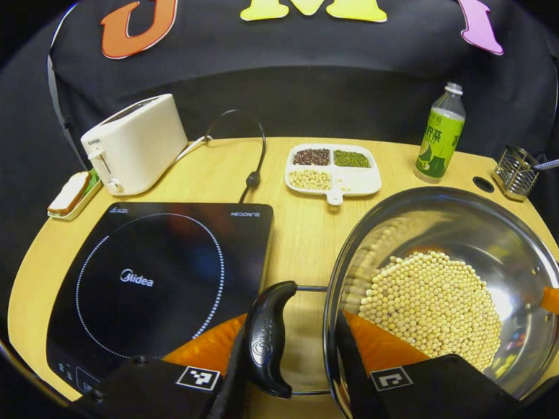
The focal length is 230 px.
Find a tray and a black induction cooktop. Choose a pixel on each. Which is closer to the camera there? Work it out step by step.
Tray: pixel (353, 181), depth ≈ 34.7 cm
Black induction cooktop: pixel (164, 273), depth ≈ 18.7 cm
Comparison: 18.7 < 34.7
Closer: black induction cooktop
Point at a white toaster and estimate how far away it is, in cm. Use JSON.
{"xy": [135, 143], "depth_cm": 29.2}
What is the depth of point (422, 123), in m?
0.494
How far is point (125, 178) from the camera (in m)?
0.310
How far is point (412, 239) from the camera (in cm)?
20.5
